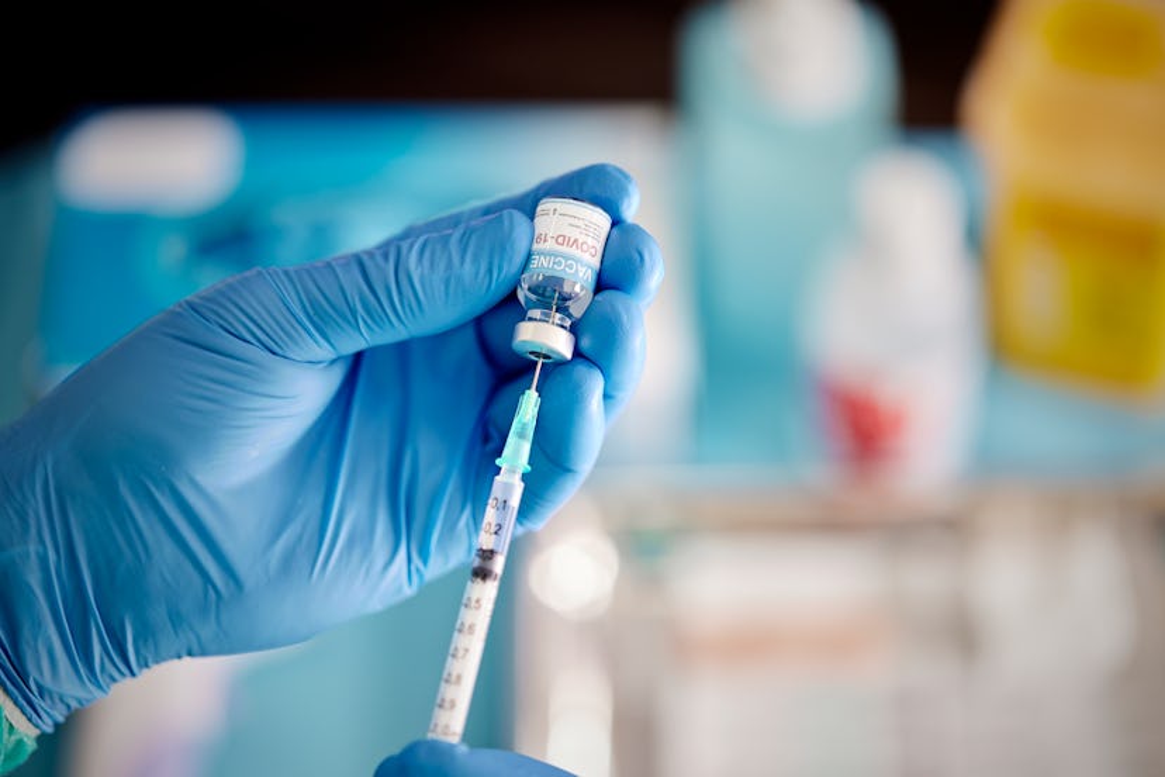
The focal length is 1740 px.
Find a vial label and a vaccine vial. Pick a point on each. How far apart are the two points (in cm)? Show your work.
Vial label: at (569, 239), depth: about 36.2 cm
Vaccine vial: at (559, 276), depth: about 36.3 cm
Offset across the image: about 0.8 cm
Depth offset = 36.3 - 36.2 = 0.1 cm
Total distance = sqrt(offset across the image^2 + depth offset^2) = sqrt(0.8^2 + 0.1^2) = 0.8 cm
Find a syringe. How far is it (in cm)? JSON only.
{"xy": [486, 575], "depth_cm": 37.0}
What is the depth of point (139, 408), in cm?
37.3
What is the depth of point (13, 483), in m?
0.367
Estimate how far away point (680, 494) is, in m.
0.531
